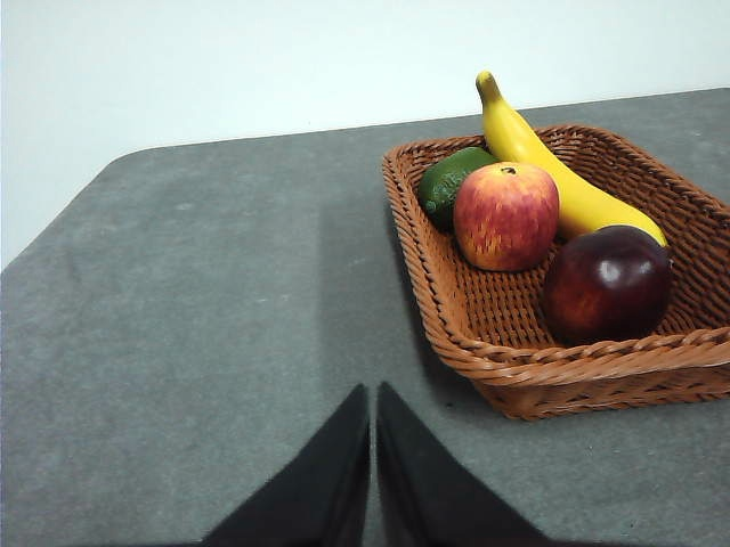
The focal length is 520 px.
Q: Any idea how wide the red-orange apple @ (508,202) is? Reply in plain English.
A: Around 65 millimetres, I'd say.
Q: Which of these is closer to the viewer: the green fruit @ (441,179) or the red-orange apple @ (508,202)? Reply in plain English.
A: The red-orange apple, it seems.
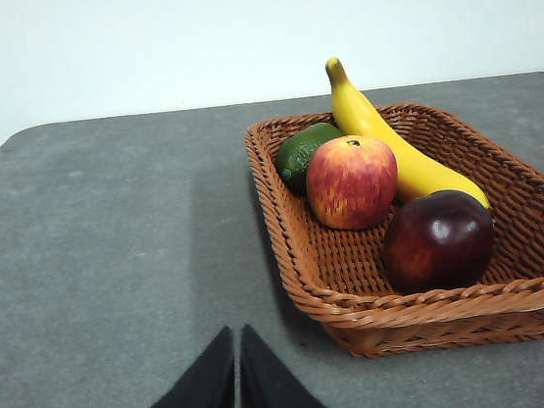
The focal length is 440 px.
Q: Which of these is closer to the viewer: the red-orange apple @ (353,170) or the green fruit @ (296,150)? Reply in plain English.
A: The red-orange apple, it seems.
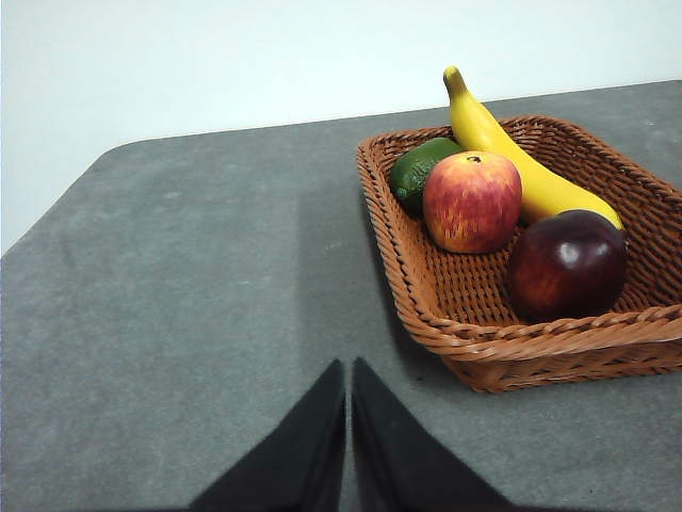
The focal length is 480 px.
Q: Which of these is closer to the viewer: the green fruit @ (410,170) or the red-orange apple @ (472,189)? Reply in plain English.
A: The red-orange apple, it seems.
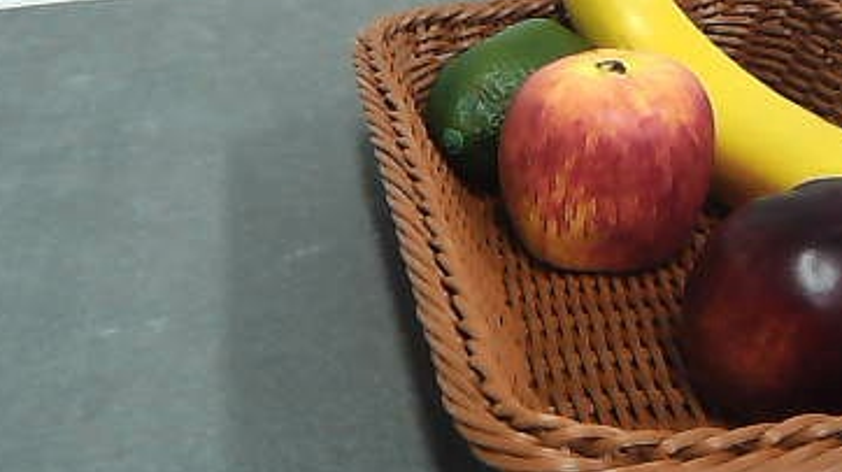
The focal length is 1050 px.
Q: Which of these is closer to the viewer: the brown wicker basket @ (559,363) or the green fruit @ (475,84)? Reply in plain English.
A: The brown wicker basket, it seems.
